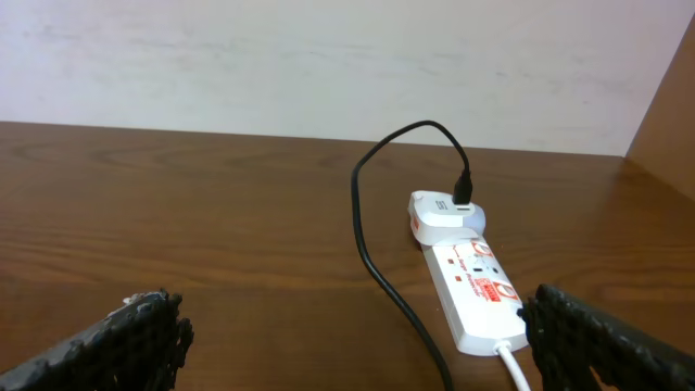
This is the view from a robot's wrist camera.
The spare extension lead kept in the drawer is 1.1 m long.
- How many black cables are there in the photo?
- There is one black cable.
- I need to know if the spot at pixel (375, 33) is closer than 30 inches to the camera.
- Yes
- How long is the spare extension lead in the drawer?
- The spare extension lead in the drawer is 1.1 m long.
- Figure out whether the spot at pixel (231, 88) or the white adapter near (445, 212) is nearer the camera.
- The white adapter near (445, 212)
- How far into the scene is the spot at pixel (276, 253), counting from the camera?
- 14.1 inches
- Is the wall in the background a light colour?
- Yes, the wall in the background is a light colour.
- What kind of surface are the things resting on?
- A brown wooden surface
